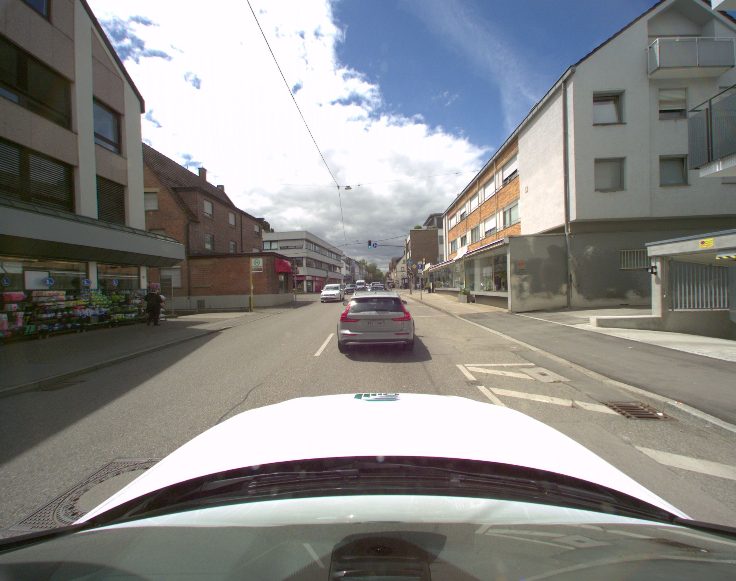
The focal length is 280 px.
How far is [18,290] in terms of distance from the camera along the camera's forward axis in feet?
26.8

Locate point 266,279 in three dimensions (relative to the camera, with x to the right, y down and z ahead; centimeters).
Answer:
(-838, -71, 2160)

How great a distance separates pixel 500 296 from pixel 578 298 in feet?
10.5

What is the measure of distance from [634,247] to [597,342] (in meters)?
8.86

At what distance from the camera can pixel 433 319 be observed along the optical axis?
12.2m

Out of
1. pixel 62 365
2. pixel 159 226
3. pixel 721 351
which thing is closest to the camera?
pixel 721 351

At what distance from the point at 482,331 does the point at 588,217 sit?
745cm

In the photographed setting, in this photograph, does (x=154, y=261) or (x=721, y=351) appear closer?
(x=721, y=351)

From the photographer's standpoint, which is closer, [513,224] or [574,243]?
[574,243]

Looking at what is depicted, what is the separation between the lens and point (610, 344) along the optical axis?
6263mm

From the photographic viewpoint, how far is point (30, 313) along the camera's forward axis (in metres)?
8.21

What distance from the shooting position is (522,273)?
40.0ft

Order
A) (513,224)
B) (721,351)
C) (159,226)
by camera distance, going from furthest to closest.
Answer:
(159,226) > (513,224) > (721,351)

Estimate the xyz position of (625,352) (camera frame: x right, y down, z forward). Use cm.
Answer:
(513, 128, 561)

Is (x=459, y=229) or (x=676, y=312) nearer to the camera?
(x=676, y=312)

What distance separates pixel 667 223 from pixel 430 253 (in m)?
38.3

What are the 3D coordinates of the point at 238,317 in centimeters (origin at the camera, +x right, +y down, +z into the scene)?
(-745, 154, 1519)

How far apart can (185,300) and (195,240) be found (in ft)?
16.1

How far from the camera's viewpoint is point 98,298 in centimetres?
1016

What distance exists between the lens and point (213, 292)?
21.8m

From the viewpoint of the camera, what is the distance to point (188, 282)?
21.7 m

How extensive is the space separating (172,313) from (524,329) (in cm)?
2031

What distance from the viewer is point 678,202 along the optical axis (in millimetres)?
11565
